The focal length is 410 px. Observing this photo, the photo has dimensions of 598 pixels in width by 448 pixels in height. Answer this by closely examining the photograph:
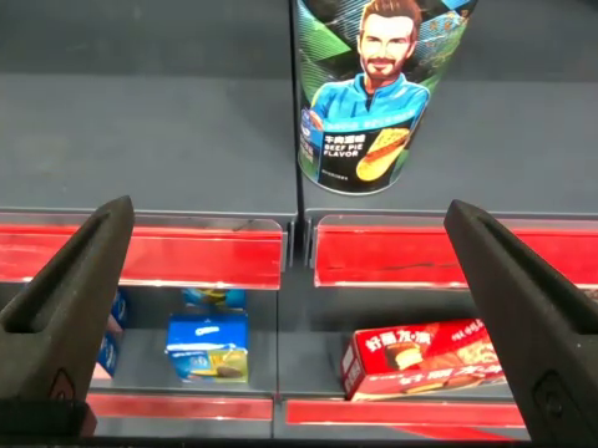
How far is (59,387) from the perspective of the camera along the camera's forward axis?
2.87 inches

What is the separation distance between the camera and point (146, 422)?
54.6 cm

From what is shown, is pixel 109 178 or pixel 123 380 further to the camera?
pixel 123 380

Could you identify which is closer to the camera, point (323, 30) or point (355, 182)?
point (323, 30)

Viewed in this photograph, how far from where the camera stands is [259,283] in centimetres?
24.6

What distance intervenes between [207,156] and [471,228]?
201mm

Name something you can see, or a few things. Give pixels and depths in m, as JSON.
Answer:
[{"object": "green-and-black chip can", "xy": [378, 88], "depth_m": 0.194}]

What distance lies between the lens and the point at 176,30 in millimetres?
367

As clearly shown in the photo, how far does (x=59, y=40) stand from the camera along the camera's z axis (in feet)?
1.14

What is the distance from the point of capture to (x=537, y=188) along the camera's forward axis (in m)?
0.26

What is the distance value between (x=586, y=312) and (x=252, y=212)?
17.6 cm

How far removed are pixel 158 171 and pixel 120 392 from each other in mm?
388

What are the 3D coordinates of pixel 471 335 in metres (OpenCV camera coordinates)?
(0.201, 0.131, 0.500)

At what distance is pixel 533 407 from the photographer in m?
0.09

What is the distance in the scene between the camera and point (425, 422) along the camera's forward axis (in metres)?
0.57

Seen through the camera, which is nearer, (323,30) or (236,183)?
(323,30)

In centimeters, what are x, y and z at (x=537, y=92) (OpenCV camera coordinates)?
(17.4, -9.7, 31.6)

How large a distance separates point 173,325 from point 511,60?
424mm
